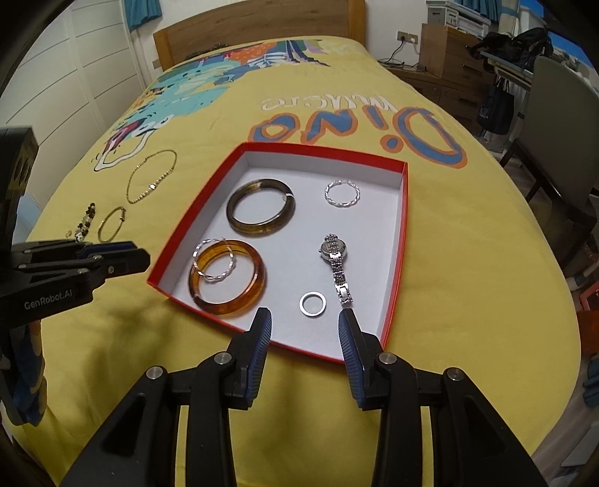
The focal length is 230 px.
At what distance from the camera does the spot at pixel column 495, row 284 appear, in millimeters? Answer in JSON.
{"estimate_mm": 170}
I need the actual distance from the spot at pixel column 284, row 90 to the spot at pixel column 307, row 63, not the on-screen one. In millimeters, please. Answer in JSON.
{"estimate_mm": 448}
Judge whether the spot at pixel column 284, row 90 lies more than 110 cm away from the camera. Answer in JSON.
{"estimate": false}
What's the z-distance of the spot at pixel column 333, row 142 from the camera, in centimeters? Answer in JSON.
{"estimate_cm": 29.7}
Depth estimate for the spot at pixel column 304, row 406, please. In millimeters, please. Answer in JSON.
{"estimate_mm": 135}
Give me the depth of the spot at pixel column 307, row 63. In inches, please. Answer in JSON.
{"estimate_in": 28.1}
